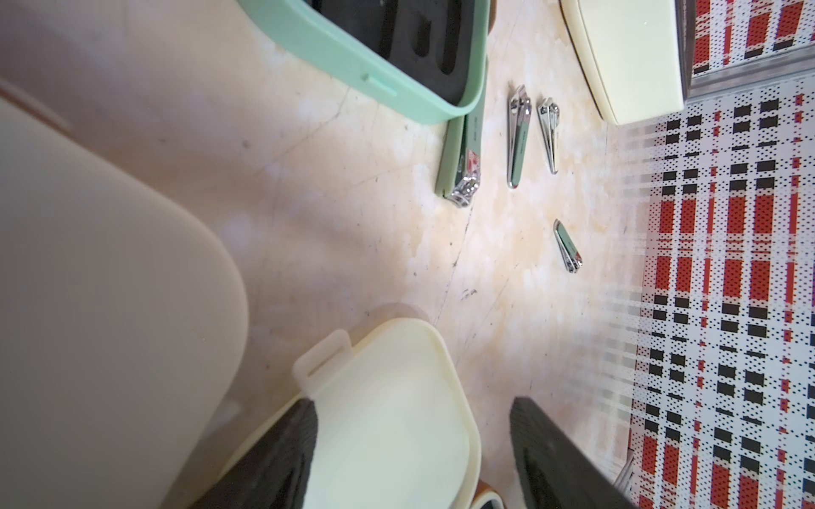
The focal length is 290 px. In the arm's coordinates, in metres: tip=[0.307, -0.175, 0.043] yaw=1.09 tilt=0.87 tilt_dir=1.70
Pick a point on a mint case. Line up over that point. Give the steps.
Mint case: at (353, 57)
Where the gripper would land: (360, 383)
Error right in the image ≈ -0.015 m
Error up in the image ≈ 0.107 m
Image right, in the arm's axes = (cos(yaw), sin(yaw)) = (cos(1.09), sin(1.09)) = (0.462, 0.887)
Image up, in the arm's axes = (-sin(yaw), cos(yaw)) = (-0.887, 0.462)
Move = error right · image right + error up · image up = -0.015 · (0.462, 0.887) + 0.107 · (-0.887, 0.462) = (-0.102, 0.036) m
Goal = tip + move = (0.307, -0.175) + (-0.102, 0.036) = (0.205, -0.139) m
Length of the move = √((-0.102)² + 0.036²) = 0.108 m
Lined up before moving (within 0.02 m)? 0.108 ≥ 0.02, so no
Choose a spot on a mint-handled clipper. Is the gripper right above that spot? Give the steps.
Mint-handled clipper: at (461, 154)
Where the gripper would land: (360, 383)
Error right in the image ≈ 0.050 m
Error up in the image ≈ 0.094 m
Image right, in the arm's axes = (cos(yaw), sin(yaw)) = (cos(1.09), sin(1.09)) = (0.462, 0.887)
Image up, in the arm's axes = (-sin(yaw), cos(yaw)) = (-0.887, 0.462)
Move = error right · image right + error up · image up = 0.050 · (0.462, 0.887) + 0.094 · (-0.887, 0.462) = (-0.060, 0.088) m
Goal = tip + move = (0.307, -0.175) + (-0.060, 0.088) = (0.247, -0.087) m
Length of the move = √((-0.060)² + 0.088²) = 0.107 m
Lined up (within 0.02 m)? 0.107 ≥ 0.02, so no
